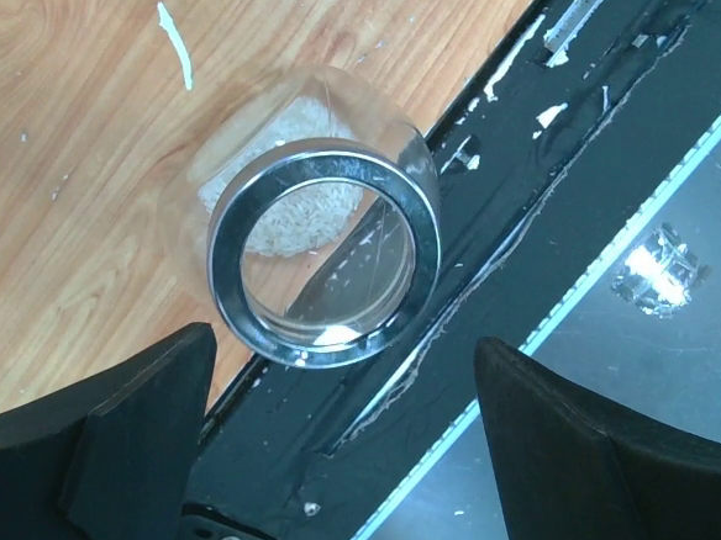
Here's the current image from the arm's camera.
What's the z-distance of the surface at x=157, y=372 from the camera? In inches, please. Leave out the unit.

4.1

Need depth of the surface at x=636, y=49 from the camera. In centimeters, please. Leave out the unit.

26.3

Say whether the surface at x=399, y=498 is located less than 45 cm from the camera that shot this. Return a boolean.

true

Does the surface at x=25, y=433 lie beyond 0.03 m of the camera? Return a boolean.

true

